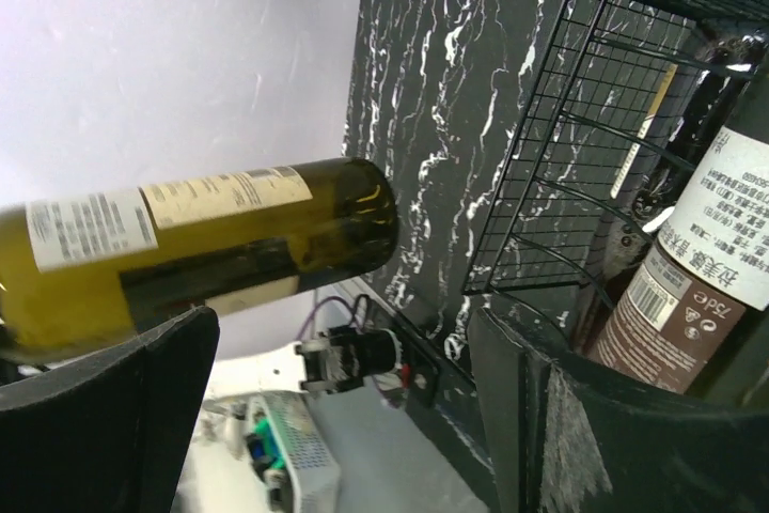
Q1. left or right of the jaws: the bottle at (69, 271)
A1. The bottle at (69, 271)? left.

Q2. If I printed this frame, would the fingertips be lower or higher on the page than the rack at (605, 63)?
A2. In the frame, the fingertips appear lower than the rack at (605, 63).

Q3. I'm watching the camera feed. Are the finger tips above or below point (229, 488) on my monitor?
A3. The finger tips appear above point (229, 488) in the frame.

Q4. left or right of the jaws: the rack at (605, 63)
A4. The rack at (605, 63)? right.

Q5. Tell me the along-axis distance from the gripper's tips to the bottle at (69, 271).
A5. 3.4 centimetres or so.

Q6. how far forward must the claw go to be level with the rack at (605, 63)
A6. Looks like 27.4 centimetres.

